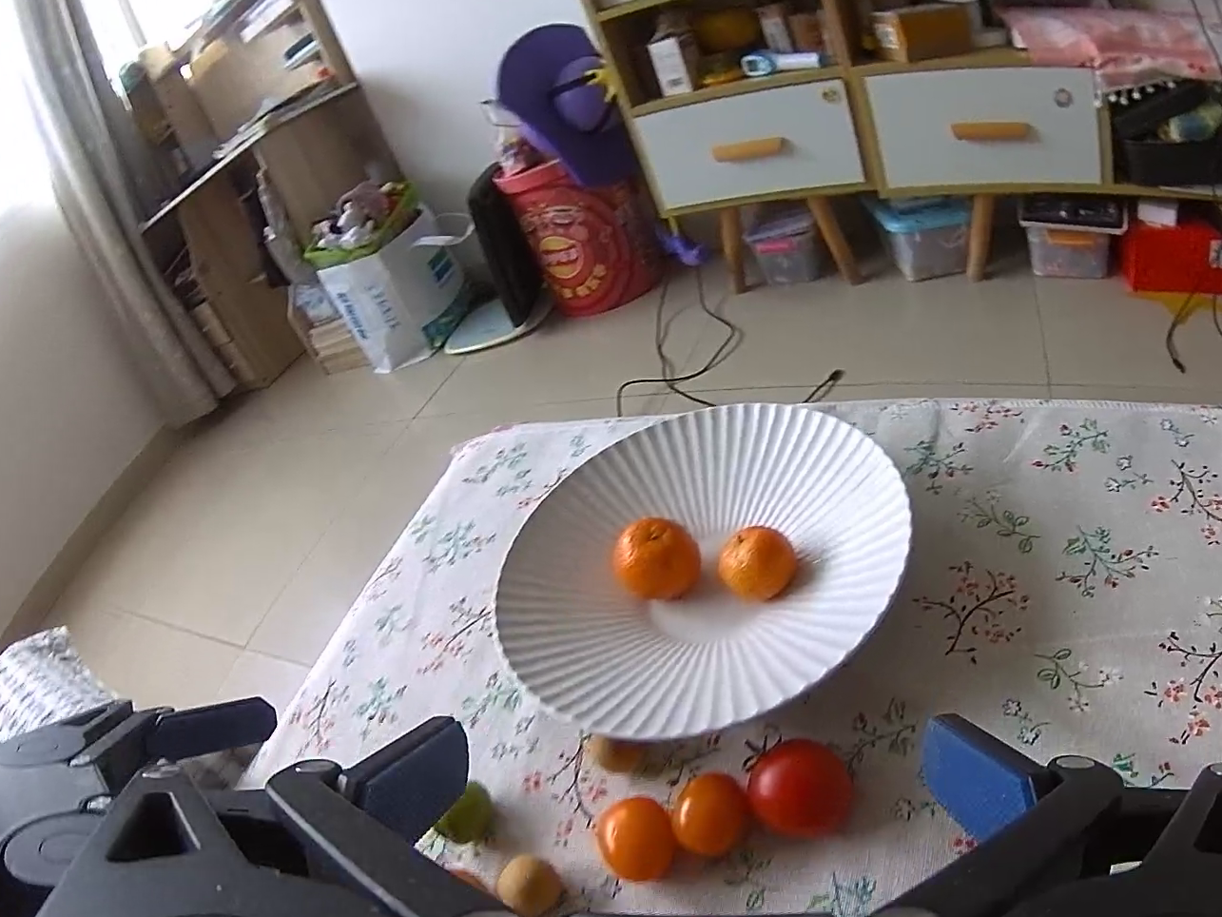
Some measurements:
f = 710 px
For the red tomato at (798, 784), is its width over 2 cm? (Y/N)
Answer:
Y
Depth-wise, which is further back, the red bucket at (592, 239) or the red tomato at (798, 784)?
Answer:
The farther one is the red bucket.
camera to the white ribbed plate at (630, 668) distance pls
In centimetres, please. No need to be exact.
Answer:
Approximately 32 cm.
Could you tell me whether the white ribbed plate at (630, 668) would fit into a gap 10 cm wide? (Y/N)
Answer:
N
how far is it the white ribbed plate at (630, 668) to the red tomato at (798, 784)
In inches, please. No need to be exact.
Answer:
About 4 in.
